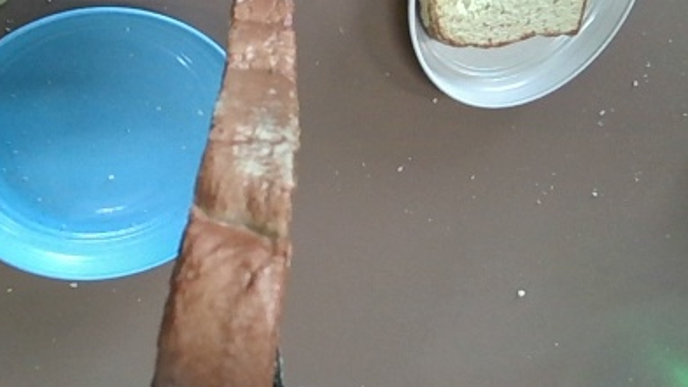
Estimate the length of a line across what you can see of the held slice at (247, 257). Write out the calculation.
Actual size ≈ 1.6 cm
Edge pixels: (180, 248), (290, 263)
Size in the image = √((290 - 180)² + (263 - 248)²) = 111 px
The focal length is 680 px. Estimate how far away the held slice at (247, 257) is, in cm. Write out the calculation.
Distance = focal length × actual size / size in the image = 680 × 1.6 / 111 = 9.8 cm
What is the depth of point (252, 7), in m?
0.15
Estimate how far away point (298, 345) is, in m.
0.60
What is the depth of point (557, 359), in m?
0.77
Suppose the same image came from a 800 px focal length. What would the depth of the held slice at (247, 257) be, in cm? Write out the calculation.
Distance = focal length × actual size / size in the image = 800 × 1.6 / 111 = 11.5 cm
